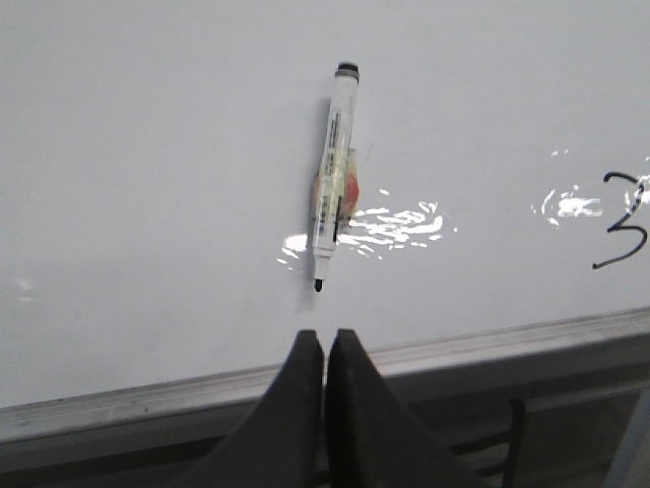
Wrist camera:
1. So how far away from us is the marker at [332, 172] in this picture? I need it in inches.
11.8 inches
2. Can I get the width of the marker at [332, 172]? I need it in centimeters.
1.6 centimeters
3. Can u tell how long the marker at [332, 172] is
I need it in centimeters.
13.7 centimeters
